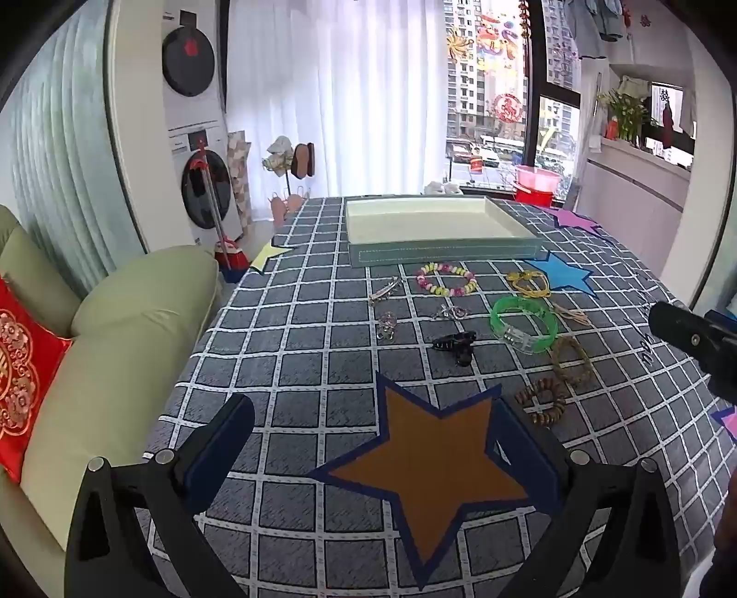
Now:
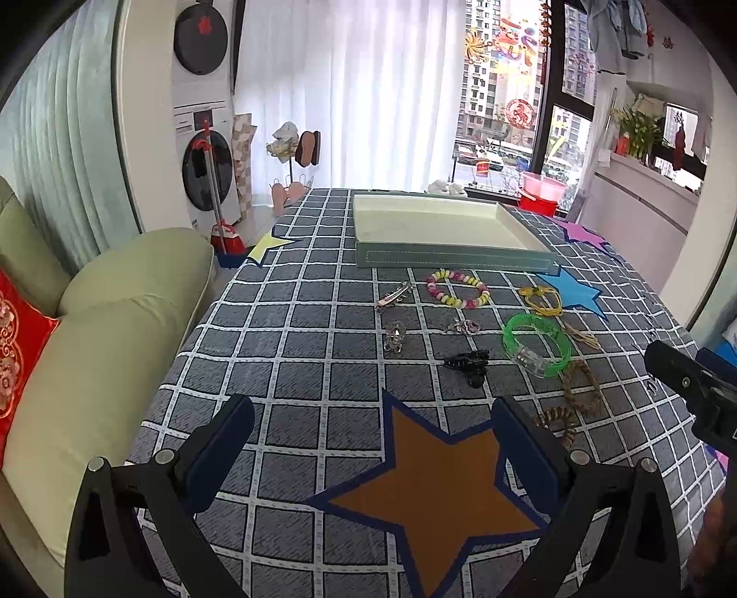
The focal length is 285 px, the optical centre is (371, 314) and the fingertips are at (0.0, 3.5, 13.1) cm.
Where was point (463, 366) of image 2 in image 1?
[451, 347]
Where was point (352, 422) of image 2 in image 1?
[349, 402]
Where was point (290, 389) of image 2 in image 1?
[292, 377]
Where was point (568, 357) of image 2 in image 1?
[556, 334]
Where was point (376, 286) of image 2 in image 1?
[369, 283]
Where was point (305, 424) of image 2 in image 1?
[306, 407]
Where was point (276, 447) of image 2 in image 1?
[281, 428]
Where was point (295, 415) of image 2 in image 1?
[298, 399]
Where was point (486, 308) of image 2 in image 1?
[474, 295]
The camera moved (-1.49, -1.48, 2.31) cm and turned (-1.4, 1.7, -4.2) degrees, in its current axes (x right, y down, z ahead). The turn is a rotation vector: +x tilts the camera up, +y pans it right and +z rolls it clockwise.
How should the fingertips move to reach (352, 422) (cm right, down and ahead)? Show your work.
In image 1: (349, 402)
Lens distortion: too large to triangulate
Depth by eye ≈ 19.0 cm
Right of the camera ≈ -1.3 cm
Down from the camera ≈ 7.6 cm
From the fingertips = (right, down, depth) - fingertips = (-1.3, 7.6, 19.0) - (0.0, 3.5, 13.1) = (-1.3, 4.1, 5.9) cm
Between the fingers? no
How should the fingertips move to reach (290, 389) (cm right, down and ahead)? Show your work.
In image 1: (292, 377)
Lens distortion: small
Corrected for the turn = (292, 377) rotated by (1.4, -1.7, 4.2) degrees = (279, 364)
Disparity in y = 364 - 389 = -25 px
Pixels from centre = 364 - 314 = 50 px
Depth = (focal length * move down - pixels from centre * move ahead) / disparity = (285 * (-1.48) - 50 * 2.31) / (-25) = (-421.8 - 115.5) / (-25) = -537.3 / (-25) = 21.5 cm
Right of the camera ≈ -6.4 cm
Down from the camera ≈ 6.0 cm
From the fingertips = (right, down, depth) - fingertips = (-6.4, 6.0, 21.5) - (0.0, 3.5, 13.1) = (-6.4, 2.5, 8.4) cm
Between the fingers? no
